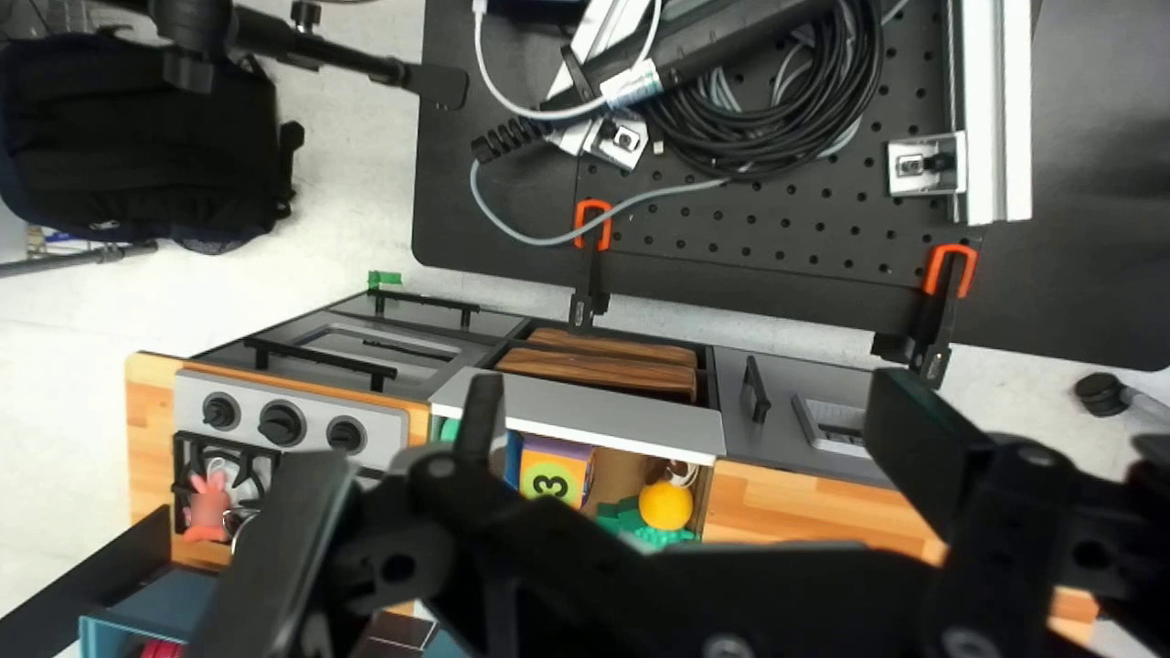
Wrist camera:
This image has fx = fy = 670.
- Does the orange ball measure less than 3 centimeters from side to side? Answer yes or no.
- No.
